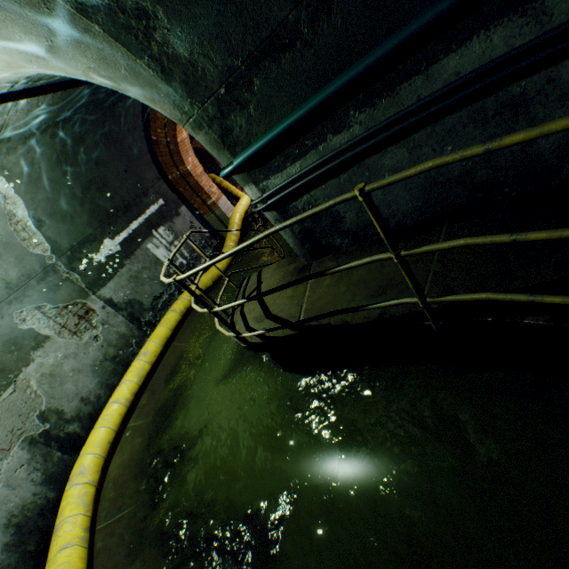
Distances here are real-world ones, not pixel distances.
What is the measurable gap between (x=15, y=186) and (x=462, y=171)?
6.60m

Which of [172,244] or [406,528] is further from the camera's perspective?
[172,244]

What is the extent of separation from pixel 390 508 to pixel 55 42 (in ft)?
15.4

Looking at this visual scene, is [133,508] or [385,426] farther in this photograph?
[133,508]

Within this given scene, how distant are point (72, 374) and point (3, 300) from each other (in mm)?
1663

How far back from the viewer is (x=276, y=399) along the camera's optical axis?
13.1 feet

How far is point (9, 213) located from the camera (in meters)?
4.84

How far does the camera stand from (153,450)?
4.64m

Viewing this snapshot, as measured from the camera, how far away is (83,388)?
207 inches

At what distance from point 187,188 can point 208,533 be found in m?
8.60

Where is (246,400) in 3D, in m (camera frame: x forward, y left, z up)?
(4.38, 0.58, -1.78)

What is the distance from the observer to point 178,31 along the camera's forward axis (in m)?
2.33

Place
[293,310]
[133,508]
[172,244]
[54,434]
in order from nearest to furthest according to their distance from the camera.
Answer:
1. [293,310]
2. [133,508]
3. [54,434]
4. [172,244]

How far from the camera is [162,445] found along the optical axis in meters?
4.62

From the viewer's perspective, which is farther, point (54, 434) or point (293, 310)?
point (54, 434)

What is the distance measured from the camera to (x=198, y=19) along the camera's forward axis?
2.26 m

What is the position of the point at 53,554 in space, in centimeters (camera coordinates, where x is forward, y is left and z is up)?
(324, 263, -308)

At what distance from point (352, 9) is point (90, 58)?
2.20 meters

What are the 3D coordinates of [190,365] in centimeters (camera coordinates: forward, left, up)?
(595, 196, -170)

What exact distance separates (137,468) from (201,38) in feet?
18.4

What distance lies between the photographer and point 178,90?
8.97 feet

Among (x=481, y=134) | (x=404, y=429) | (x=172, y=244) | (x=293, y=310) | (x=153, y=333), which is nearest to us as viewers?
(x=481, y=134)

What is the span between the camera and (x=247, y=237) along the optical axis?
9867 millimetres
